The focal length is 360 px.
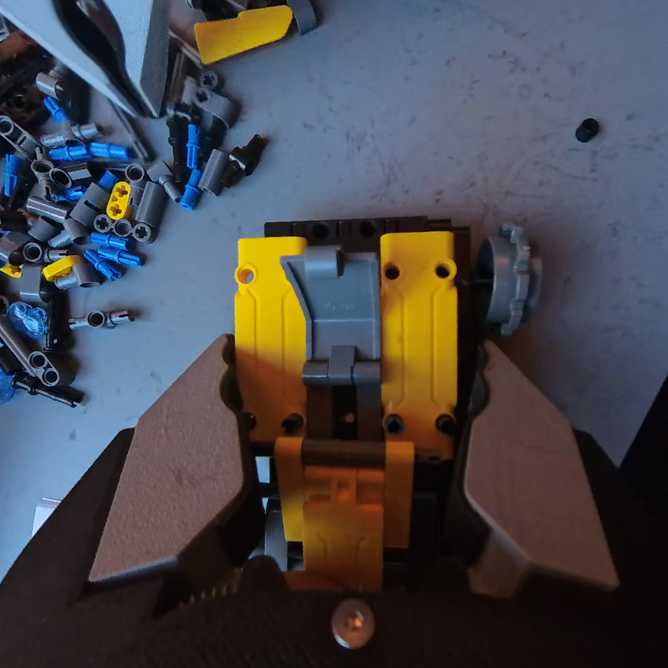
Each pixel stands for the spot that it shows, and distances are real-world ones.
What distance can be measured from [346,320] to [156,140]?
0.117m

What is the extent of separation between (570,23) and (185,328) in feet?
0.664

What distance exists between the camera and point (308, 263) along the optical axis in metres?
0.084

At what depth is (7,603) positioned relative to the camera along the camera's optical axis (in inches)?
2.16

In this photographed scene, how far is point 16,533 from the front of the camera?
0.154 meters

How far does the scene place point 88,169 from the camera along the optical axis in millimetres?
155

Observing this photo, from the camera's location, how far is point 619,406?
0.142 meters

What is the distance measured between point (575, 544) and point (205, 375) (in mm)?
97

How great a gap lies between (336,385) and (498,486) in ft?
0.201

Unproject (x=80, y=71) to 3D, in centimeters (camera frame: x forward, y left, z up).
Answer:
(13.7, 8.3, 8.6)

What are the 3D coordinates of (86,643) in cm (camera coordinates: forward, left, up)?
(4.9, 3.5, -4.4)

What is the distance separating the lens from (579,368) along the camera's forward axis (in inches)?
5.70

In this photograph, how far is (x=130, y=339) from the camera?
6.22 inches

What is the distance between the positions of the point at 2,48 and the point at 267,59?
101 millimetres

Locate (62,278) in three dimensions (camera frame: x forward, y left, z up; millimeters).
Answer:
(157, 108, 21)

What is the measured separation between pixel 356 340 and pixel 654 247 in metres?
0.136

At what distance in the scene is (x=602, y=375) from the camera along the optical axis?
0.472 ft

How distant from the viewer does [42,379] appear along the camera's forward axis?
15.0cm
